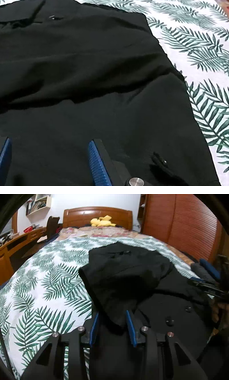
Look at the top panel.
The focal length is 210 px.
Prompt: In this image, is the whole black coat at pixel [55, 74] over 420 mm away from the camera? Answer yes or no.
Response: No.

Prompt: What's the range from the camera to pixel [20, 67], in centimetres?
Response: About 21 cm from the camera.

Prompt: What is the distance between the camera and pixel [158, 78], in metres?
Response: About 0.27 m from the camera.

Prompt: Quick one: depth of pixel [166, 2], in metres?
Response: Roughly 0.61 m.

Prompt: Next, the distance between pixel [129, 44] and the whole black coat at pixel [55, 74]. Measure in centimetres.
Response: About 12 cm apart.

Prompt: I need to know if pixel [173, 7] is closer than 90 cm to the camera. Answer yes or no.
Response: Yes.

